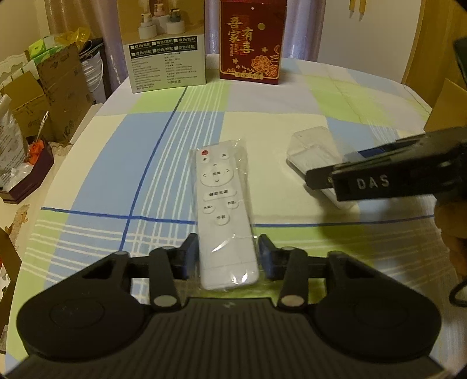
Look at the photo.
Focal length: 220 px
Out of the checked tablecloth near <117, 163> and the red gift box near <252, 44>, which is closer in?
the checked tablecloth
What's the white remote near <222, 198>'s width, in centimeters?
4 cm
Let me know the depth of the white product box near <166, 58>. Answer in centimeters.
29 cm
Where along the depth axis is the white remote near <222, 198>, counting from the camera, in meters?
0.18 m
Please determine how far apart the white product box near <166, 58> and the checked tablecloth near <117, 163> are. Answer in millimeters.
190 mm
